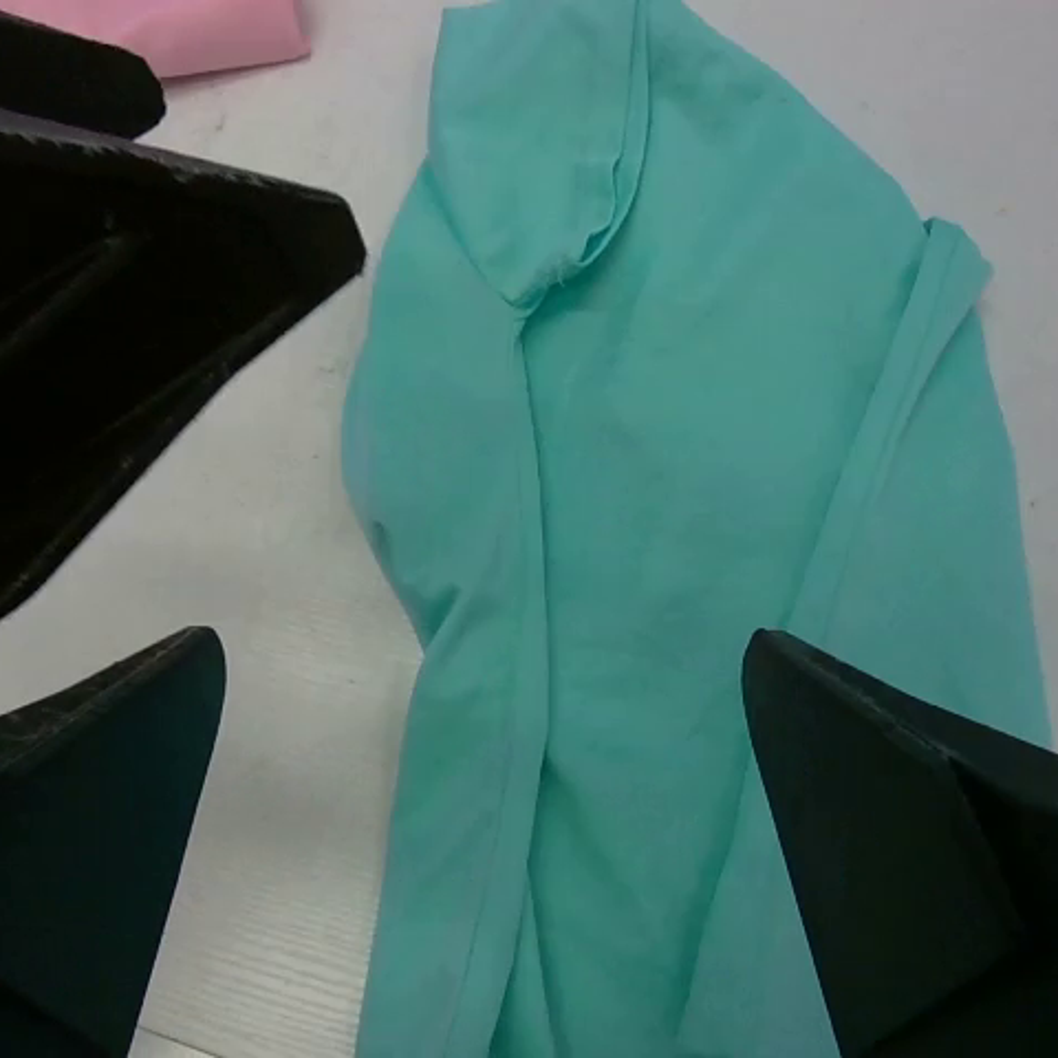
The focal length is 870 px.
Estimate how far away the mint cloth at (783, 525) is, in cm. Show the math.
True size ≈ 26.4 cm
Edge pixels: (368, 536), (1016, 519)
Apparent size = √((1016 - 368)² + (536 - 519)²) = 648 px
Depth = focal length × true size / apparent size = 870 × 26.4 / 648 = 35.4 cm
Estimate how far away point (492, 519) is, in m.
0.369
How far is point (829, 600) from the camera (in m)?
0.344
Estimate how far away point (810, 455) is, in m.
0.364
